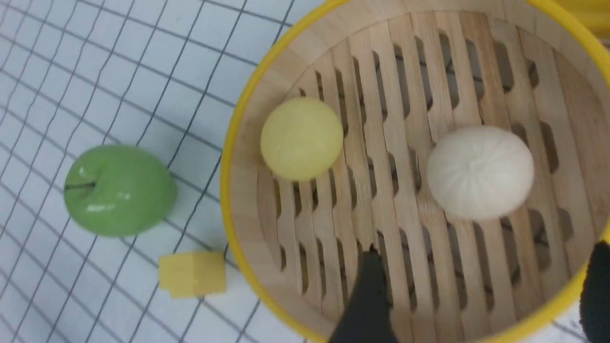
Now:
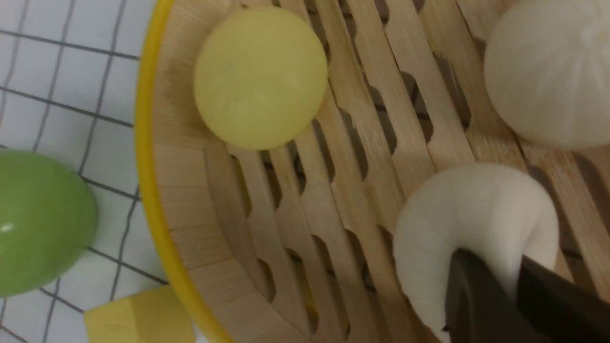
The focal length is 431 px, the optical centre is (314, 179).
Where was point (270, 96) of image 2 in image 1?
[307, 151]
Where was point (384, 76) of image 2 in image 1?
[377, 152]
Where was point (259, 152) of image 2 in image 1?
[292, 181]
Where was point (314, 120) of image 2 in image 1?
[330, 169]
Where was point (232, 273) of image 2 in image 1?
[262, 251]
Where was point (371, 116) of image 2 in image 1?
[364, 173]
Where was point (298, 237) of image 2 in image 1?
[306, 237]
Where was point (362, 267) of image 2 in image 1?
[341, 263]
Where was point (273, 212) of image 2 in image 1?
[294, 218]
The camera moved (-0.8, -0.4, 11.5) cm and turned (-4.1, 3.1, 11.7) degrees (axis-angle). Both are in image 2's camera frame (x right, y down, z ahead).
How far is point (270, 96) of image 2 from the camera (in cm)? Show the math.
In image 1: (307, 151)
Lens distortion: small
With the camera's turn undone = (307, 151) rotated by (4.1, -3.1, -11.7) degrees = (275, 124)
Shift in y = 124 - 96 = 28 px
Pixels from centre = 124 - 179 = -55 px
Depth = (focal length * move down - pixels from centre * move ahead) / shift = (431 * (-0.4) - (-55) * 11.5) / 28 = (-172.4 - (-632.5)) / 28 = 460.1 / 28 = 16.4 cm
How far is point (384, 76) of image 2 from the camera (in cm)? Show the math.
In image 1: (377, 152)
Lens distortion: small
With the camera's turn undone = (377, 152) rotated by (4.1, -3.1, -11.7) degrees = (344, 111)
Shift in x = 344 - 384 = -40 px
Pixels from centre = 344 - 314 = 30 px
Depth = (focal length * move right - pixels from centre * move ahead) / shift = (431 * (-0.8) - 30 * 11.5) / (-40) = (-344.8 - 345) / (-40) = -689.8 / (-40) = 17.2 cm
